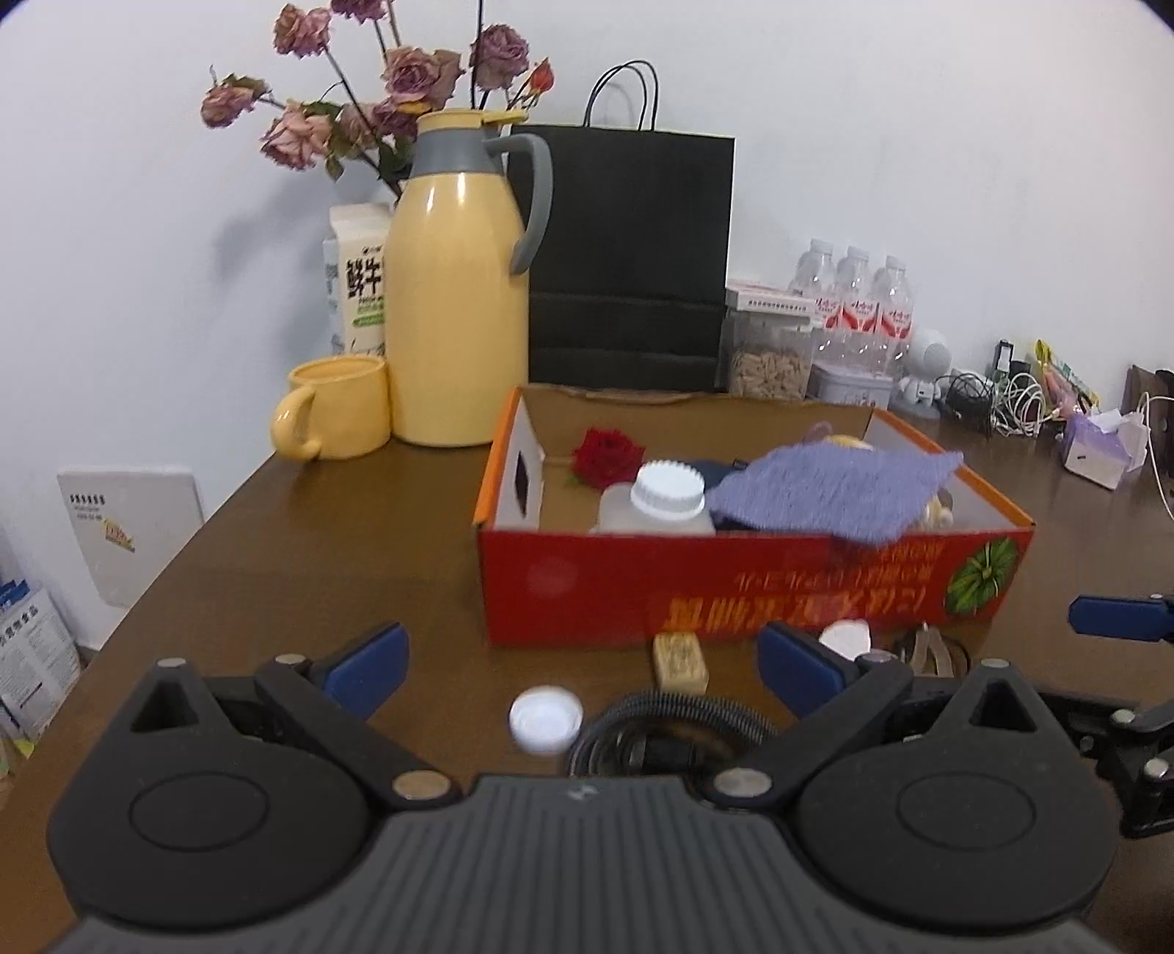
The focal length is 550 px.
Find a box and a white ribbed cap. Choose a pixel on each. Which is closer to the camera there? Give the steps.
Box: at (556, 584), depth ≈ 24.6 cm
White ribbed cap: at (666, 492), depth ≈ 28.6 cm
Depths: 24.6 < 28.6
Closer to the camera: box
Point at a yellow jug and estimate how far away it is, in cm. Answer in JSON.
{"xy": [458, 249], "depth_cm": 42.6}
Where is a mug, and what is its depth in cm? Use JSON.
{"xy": [336, 409], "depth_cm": 44.8}
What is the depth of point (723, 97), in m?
0.575
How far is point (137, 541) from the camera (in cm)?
81.4
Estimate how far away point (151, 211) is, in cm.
57.5
